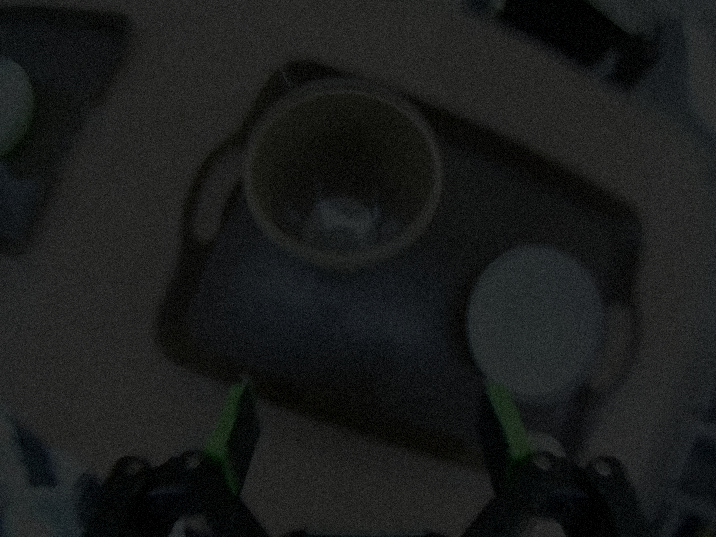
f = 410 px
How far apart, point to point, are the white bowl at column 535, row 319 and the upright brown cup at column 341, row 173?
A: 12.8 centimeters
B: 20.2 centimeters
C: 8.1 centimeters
B
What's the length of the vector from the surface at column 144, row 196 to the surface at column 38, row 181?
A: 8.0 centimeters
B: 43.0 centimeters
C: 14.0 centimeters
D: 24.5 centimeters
C
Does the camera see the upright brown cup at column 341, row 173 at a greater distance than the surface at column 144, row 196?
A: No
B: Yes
A
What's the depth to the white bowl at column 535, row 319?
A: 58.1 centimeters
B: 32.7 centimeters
B
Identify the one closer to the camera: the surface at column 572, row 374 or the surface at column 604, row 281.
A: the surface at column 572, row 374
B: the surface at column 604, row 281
A
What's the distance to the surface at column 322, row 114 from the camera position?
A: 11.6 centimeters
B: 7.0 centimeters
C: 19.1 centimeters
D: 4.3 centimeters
C
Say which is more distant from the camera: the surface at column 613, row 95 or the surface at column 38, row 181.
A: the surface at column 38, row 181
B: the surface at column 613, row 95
B
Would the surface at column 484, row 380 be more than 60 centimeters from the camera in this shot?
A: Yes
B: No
B
